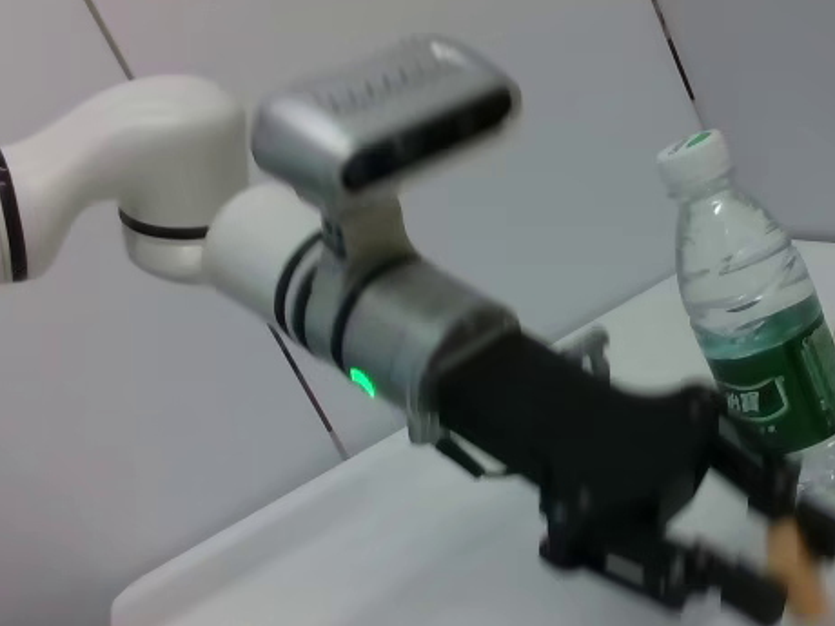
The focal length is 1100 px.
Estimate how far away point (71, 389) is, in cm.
81.5
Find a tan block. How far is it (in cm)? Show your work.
Location: (795, 563)
Endpoints: (769, 523), (819, 616)
Size in pixels = √((819 - 769)² + (616 - 523)²) = 106 px
True size ≈ 3.6 cm
Depth = focal length · true size / size in pixels = 1100 · 3.6 / 106 = 37.4 cm
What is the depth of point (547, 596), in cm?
55.7
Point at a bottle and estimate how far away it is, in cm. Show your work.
Location: (759, 318)
Endpoints: (689, 138), (821, 486)
Size in pixels = √((821 - 689)² + (486 - 138)²) = 372 px
True size ≈ 17.9 cm
Depth = focal length · true size / size in pixels = 1100 · 17.9 / 372 = 52.9 cm
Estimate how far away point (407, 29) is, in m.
0.852
